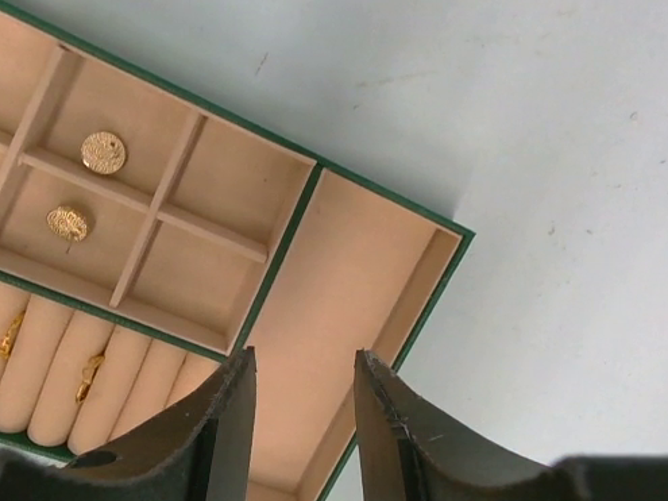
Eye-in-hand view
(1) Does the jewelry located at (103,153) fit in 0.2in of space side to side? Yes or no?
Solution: No.
